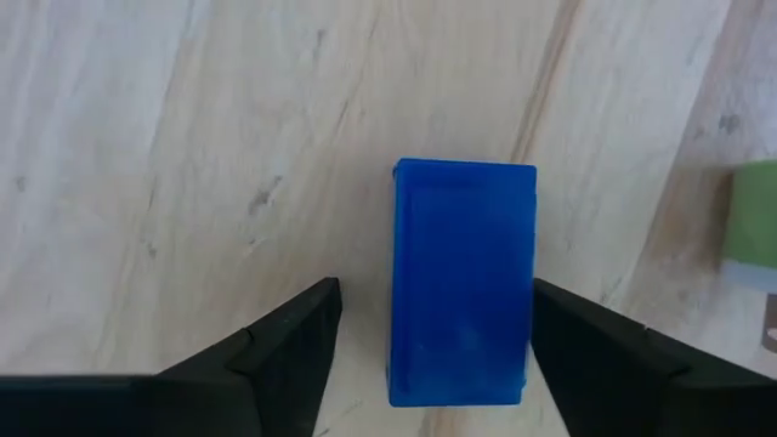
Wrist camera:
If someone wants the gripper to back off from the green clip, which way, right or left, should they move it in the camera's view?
left
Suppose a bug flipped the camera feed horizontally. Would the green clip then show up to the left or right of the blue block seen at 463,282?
left
